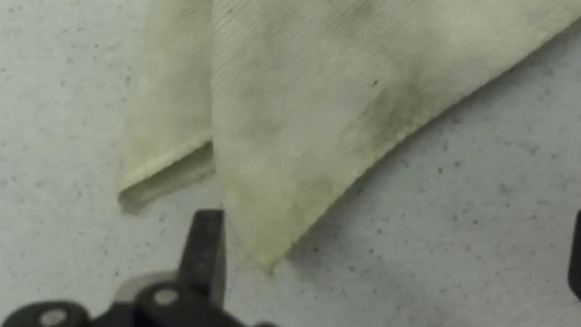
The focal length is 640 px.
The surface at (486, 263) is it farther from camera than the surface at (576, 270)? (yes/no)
Yes.
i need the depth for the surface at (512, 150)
About 0.239 meters.
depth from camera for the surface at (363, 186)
About 0.258 meters.
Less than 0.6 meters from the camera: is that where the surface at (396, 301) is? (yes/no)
Yes.
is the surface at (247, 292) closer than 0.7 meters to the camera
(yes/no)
Yes.
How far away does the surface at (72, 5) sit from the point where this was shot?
About 0.243 meters.
